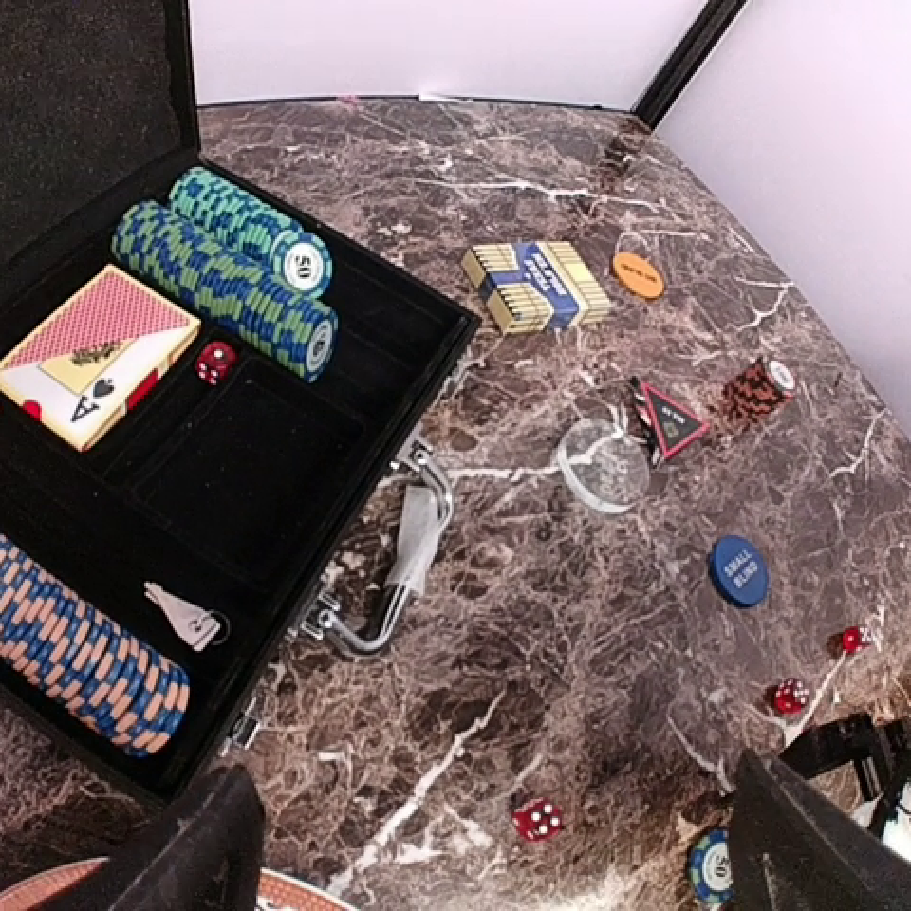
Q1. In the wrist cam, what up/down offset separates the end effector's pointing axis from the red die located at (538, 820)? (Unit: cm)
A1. Down by 17.1 cm.

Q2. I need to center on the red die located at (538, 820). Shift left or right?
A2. Right.

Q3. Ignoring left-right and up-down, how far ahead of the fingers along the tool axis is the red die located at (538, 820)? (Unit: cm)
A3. 11.2 cm.

